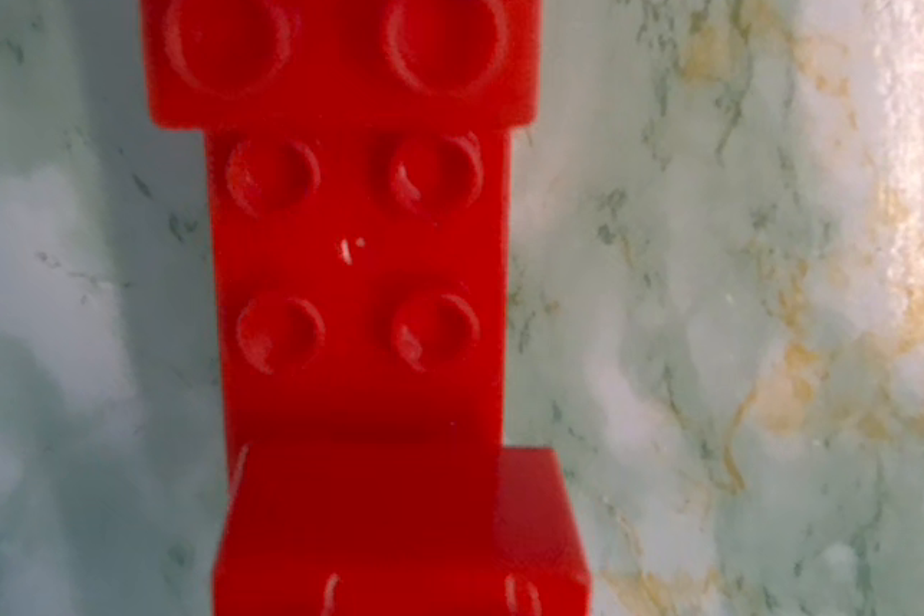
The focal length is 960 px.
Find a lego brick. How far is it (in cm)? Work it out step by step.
Location: (401, 573)
Edges: (214, 594), (588, 600)
Size in pixels = √((588 − 214)² + (600 − 594)²) = 374 px
Physical size ≈ 2.9 cm
Depth = focal length × physical size / size in pixels = 960 × 2.9 / 374 = 7.4 cm
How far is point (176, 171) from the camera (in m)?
0.139
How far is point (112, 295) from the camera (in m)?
0.145
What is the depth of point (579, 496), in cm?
15.4
